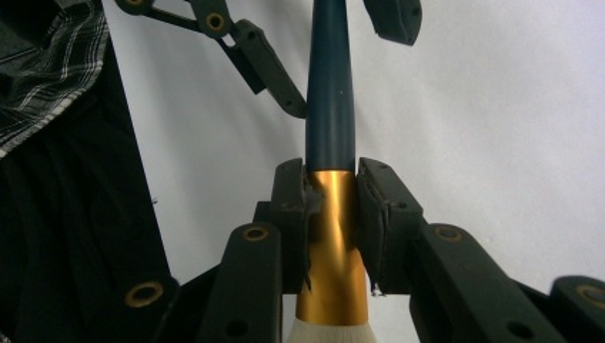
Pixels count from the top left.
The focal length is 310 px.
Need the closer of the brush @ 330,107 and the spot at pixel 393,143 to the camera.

the brush @ 330,107

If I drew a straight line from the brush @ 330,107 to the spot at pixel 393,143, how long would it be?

3.6 in

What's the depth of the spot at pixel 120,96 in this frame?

9.6 in

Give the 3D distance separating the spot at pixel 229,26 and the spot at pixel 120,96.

7.5 in

